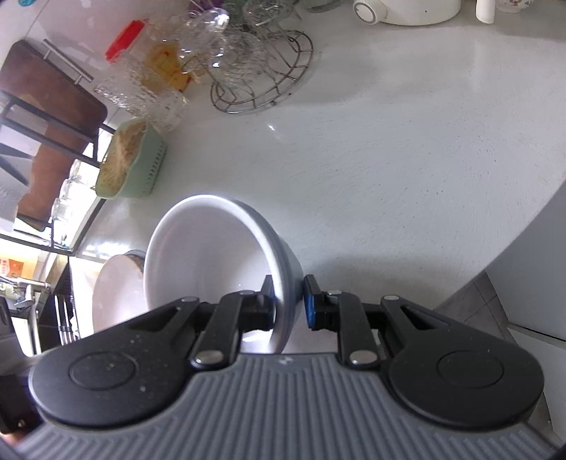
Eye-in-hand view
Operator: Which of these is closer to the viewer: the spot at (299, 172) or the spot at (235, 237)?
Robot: The spot at (235, 237)
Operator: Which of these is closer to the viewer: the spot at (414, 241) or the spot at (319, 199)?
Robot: The spot at (414, 241)
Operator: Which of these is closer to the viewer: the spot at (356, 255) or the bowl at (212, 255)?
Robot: The bowl at (212, 255)
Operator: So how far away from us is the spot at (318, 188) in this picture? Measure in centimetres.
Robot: 24.7 cm
